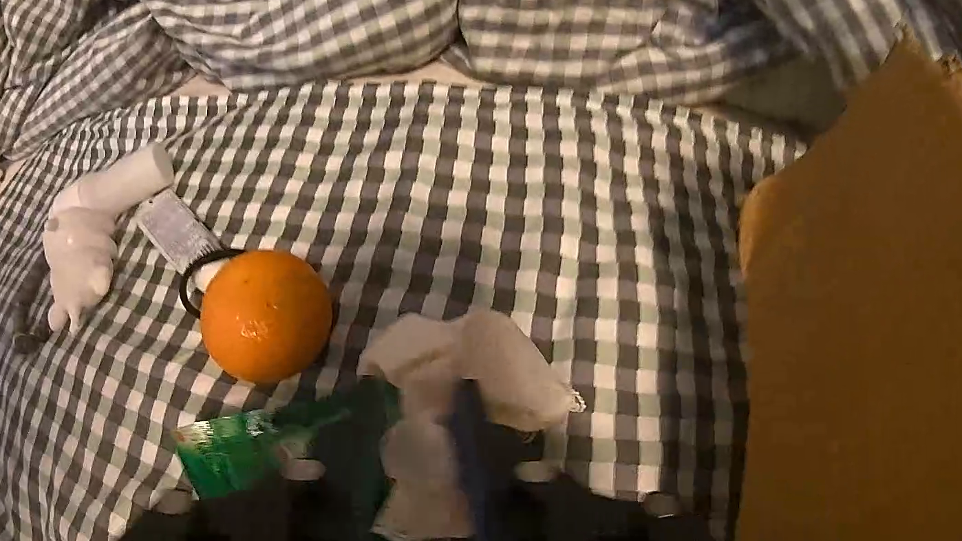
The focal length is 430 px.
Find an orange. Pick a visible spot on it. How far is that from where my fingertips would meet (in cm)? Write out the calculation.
Where the fingertips would meet: at (421, 397), depth ~ 12.9 cm
Orange: at (266, 310), depth ~ 15.2 cm
Forward = object depth - fingertip depth = 15.2 - 12.9 = 2.3 cm
Right of the fingertips ~ -5.8 cm
Down from the fingertips ~ -2.5 cm
Total distance = sqrt(forward**2 + right**2 + down**2) = sqrt(2.3**2 + (-5.8)**2 + (-2.5)**2) = 6.7 cm
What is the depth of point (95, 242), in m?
0.20
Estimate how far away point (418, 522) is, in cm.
10.5
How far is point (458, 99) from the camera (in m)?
0.24
